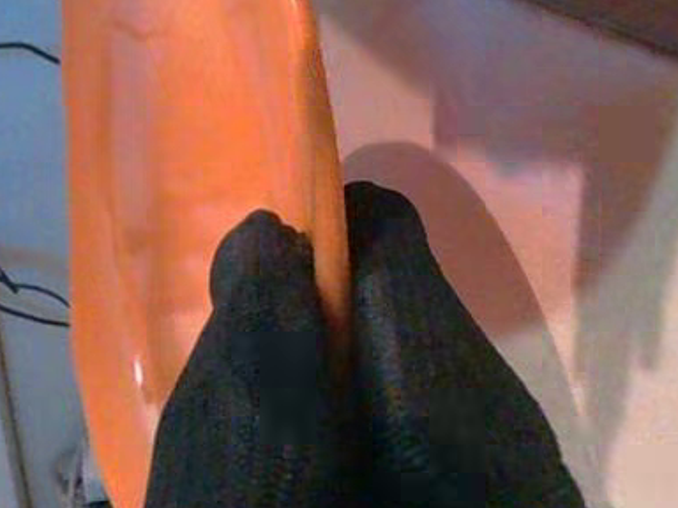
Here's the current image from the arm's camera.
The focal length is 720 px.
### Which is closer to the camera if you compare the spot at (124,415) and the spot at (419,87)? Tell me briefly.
The spot at (419,87) is closer.

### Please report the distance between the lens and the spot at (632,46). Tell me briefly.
Looks like 11.1cm.

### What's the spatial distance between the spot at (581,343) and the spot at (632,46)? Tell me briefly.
About 5.3cm, straight-line.

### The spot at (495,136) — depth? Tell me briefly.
Somewhere near 15.4cm.

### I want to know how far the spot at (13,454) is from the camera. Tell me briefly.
62.9cm or so.

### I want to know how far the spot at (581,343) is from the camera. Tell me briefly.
That's 13.5cm.

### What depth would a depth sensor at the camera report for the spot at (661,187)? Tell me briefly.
11.1cm or so.

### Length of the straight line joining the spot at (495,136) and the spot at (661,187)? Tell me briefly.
About 4.9cm, straight-line.

